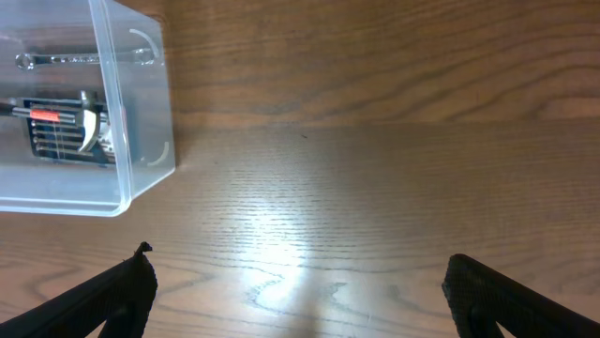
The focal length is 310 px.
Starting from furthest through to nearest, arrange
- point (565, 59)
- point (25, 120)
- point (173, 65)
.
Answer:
point (25, 120), point (173, 65), point (565, 59)

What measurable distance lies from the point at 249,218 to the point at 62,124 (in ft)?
0.794

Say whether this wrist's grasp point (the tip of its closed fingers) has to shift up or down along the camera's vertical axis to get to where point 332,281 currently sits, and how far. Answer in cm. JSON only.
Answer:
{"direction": "down", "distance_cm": 9.6}

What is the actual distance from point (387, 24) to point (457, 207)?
190 millimetres

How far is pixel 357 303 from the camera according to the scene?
0.353 meters

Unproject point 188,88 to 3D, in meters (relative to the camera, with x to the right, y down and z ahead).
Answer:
(-0.114, -0.083, 0.320)

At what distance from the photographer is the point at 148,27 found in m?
0.305

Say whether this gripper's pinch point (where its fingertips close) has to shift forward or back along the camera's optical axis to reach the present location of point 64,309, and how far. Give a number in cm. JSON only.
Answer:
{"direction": "back", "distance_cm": 3.2}

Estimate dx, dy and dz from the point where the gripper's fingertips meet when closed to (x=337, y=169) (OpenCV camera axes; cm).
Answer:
(4.2, -3.3, 22.1)

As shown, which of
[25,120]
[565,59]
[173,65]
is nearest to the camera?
[565,59]

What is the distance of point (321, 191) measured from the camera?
32.5 cm

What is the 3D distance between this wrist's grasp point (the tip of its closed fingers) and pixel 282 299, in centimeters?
30.2

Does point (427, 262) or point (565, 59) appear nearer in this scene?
point (565, 59)

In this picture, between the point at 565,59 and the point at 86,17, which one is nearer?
the point at 565,59

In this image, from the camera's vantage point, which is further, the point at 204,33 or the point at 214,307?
the point at 214,307

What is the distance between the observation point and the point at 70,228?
1.302 feet

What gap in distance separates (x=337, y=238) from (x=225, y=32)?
244 mm

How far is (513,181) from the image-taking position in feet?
0.948

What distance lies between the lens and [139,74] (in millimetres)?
322

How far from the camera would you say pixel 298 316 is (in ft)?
1.219

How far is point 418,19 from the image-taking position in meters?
0.267

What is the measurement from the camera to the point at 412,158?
30.0 centimetres

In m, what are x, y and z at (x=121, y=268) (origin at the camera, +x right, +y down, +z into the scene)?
(-0.048, 0.027, 0.082)

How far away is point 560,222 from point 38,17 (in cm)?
57.6

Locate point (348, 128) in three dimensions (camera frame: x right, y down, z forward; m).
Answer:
(0.051, -0.039, 0.303)

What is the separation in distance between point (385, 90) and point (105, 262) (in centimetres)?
40.9

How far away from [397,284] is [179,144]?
0.289m
